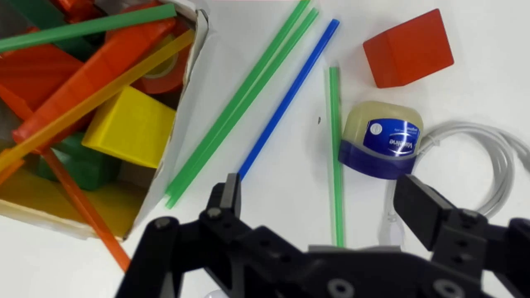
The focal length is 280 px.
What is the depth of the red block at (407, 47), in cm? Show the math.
Real size ≈ 4.9 cm
Endpoints: (398, 25), (421, 78)
Size in pixels = √((421 - 398)² + (78 - 25)²) = 58 px
Distance from the camera = focal length × real size / size in pixels = 280 × 4.9 / 58 = 23.7 cm
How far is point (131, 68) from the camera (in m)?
0.199
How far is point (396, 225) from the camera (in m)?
0.316
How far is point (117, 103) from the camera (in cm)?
20.3
